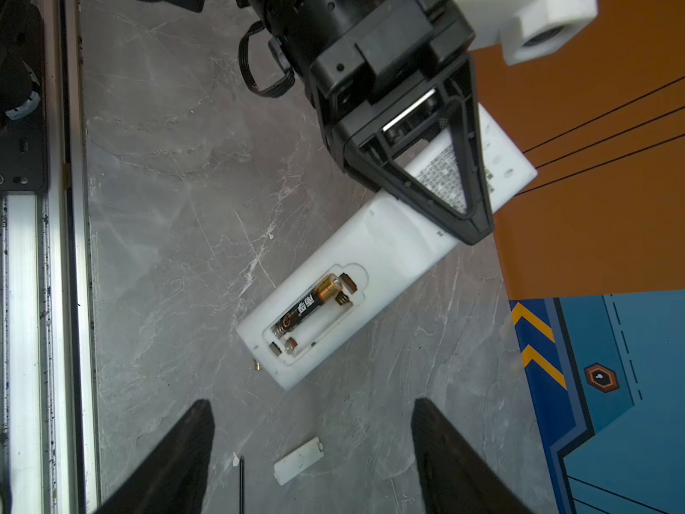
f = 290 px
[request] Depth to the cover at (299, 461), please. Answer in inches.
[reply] 13.8
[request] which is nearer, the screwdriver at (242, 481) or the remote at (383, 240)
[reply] remote
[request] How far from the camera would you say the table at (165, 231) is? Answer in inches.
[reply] 12.5
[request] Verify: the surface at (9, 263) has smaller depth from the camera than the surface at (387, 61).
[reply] no
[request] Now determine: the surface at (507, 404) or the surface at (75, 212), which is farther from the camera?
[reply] surface at (507, 404)
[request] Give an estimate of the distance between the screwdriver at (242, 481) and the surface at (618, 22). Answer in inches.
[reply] 32.5
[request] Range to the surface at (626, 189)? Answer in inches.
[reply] 20.1
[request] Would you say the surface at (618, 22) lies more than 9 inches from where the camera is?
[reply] yes
